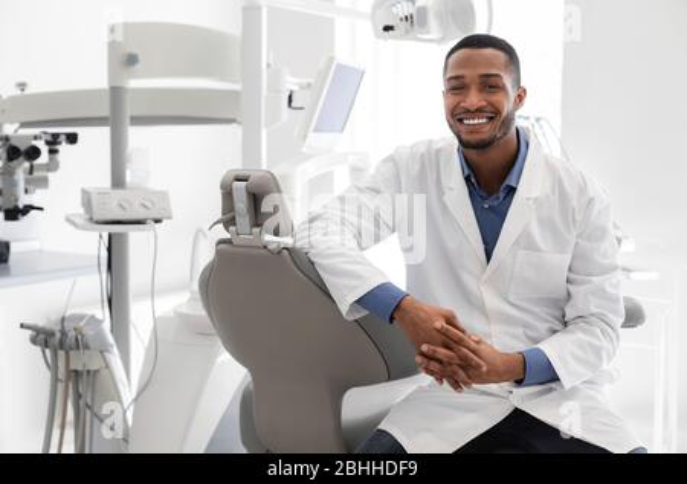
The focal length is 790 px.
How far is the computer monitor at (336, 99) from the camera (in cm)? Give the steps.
Opposite edges: (344, 62), (314, 153)
Real size ≈ 23.1 cm
Size in the image = sqrt((344 - 314)^2 + (153 - 62)^2) = 96 px
Depth = focal length * real size / size in the image = 790 * 23.1 / 96 = 190.1 cm
